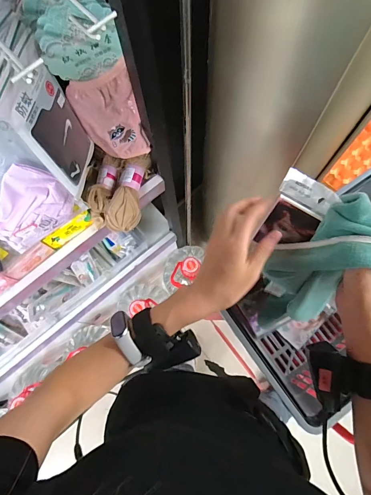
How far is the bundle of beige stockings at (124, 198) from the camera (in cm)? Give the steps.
Edges: (132, 158), (119, 232)
True size ≈ 15.6 cm
Size in the image = √((132 - 119)² + (232 - 158)²) = 75 px
Focal length ≈ 320 px
Distance from the camera = focal length · true size / size in the image = 320 · 15.6 / 75 = 66.6 cm
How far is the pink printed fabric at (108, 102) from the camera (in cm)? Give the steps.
Edges: (118, 59), (147, 154)
True size ≈ 17.0 cm
Size in the image = √((147 - 118)² + (154 - 59)²) = 99 px
Distance from the camera = focal length · true size / size in the image = 320 · 17.0 / 99 = 54.9 cm
